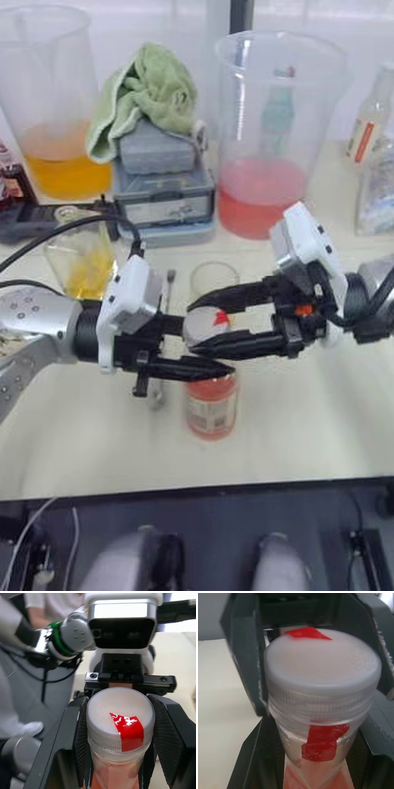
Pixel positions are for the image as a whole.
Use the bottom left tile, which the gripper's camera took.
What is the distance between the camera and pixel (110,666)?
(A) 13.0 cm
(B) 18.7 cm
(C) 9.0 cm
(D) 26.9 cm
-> A
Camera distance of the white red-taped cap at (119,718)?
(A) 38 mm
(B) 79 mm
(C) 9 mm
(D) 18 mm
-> B
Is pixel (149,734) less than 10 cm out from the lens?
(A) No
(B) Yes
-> B
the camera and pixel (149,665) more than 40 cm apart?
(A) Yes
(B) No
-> B
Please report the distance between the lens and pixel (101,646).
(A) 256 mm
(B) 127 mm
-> B
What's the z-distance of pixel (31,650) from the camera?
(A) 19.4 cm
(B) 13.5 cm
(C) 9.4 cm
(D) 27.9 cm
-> D
